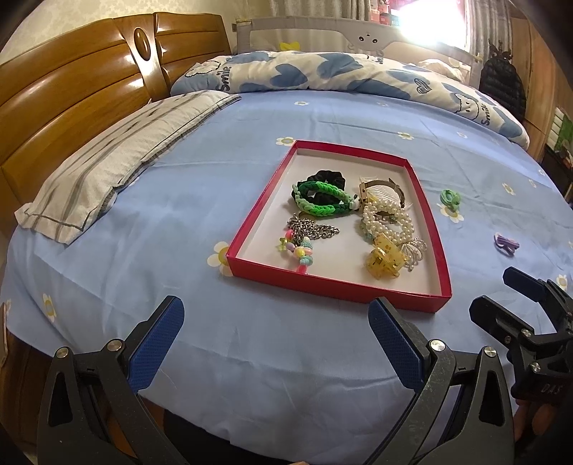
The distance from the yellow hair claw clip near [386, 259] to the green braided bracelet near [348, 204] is 9.7 cm.
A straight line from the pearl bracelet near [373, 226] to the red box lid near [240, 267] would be 14.8 cm long.
